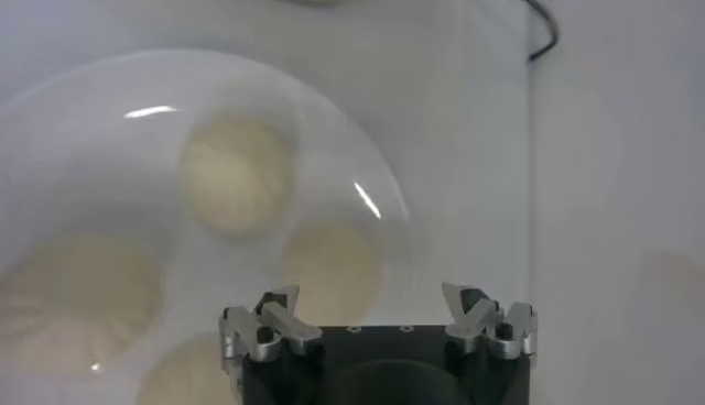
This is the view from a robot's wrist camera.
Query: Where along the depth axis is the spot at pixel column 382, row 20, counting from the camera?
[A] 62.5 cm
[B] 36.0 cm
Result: [B] 36.0 cm
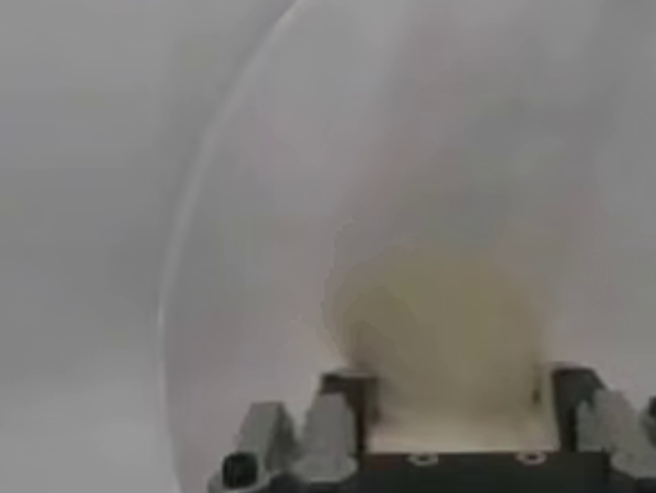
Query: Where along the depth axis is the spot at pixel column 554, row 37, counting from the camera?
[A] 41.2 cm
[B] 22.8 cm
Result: [B] 22.8 cm
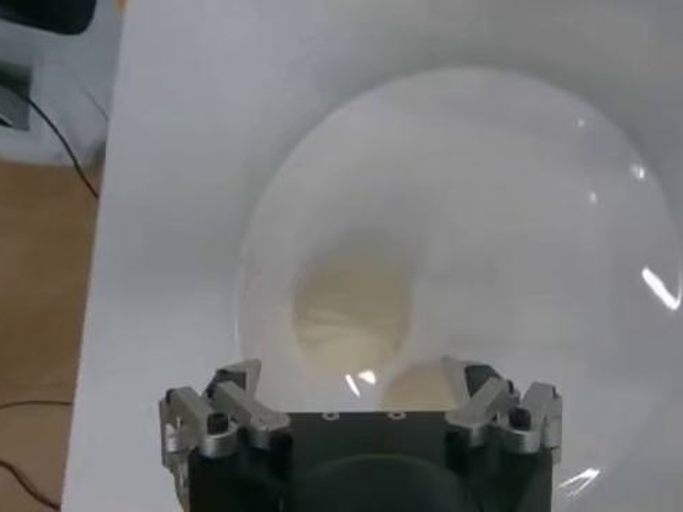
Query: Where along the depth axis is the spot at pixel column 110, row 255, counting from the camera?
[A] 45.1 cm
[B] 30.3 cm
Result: [B] 30.3 cm
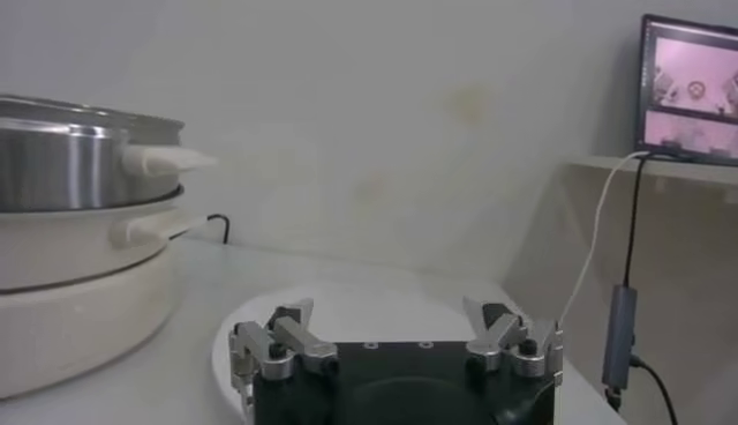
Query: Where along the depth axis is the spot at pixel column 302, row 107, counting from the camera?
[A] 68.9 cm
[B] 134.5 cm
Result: [A] 68.9 cm
